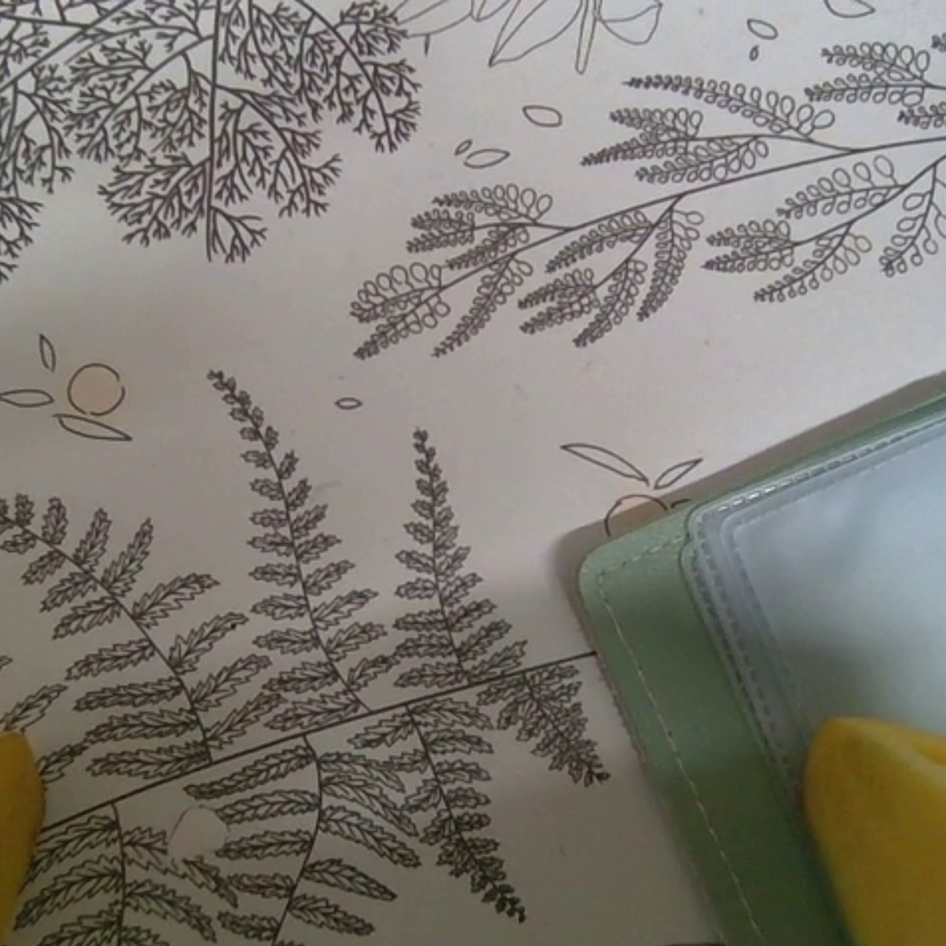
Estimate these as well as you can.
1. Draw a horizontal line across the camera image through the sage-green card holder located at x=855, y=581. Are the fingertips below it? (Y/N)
Y.
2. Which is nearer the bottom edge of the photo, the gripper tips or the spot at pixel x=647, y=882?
The spot at pixel x=647, y=882.
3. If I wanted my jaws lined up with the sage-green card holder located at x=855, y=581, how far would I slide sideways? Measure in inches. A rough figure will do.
Right: 2 inches.
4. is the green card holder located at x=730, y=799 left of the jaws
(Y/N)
N.
